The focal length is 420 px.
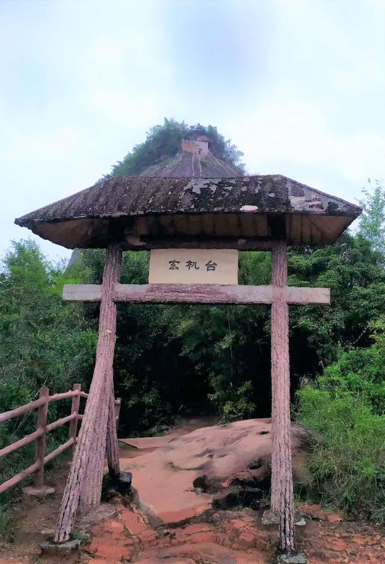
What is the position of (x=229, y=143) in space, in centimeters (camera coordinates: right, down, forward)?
(336, -1257, 3803)

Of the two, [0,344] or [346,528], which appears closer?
[346,528]

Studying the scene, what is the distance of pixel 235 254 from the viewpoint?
461 cm

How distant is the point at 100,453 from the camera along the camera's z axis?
4.27 meters

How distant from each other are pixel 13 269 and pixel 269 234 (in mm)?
15472

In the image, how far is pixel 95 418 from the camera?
4.26 metres

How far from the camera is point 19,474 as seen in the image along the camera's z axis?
409 cm

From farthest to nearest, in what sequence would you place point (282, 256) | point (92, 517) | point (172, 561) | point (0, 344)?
point (0, 344) → point (282, 256) → point (92, 517) → point (172, 561)

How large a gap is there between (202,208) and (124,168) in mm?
34675

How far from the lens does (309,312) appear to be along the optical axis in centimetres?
912

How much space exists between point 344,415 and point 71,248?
3996 millimetres

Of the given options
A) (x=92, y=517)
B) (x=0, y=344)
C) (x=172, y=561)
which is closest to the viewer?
(x=172, y=561)

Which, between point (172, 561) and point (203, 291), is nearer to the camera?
point (172, 561)

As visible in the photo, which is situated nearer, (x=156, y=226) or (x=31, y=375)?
(x=156, y=226)

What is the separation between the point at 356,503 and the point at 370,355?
312 cm

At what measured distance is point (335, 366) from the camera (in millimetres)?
6875

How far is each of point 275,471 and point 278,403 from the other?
0.62 meters

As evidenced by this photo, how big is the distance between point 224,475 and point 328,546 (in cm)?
207

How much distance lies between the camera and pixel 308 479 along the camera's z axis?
4.75 metres

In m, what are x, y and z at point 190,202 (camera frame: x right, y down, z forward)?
(-0.02, -0.83, 4.36)

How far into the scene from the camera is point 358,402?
5.31 m

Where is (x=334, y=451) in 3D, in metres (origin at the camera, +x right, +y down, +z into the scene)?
(1.59, 1.91, 4.70)

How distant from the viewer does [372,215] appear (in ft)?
38.1
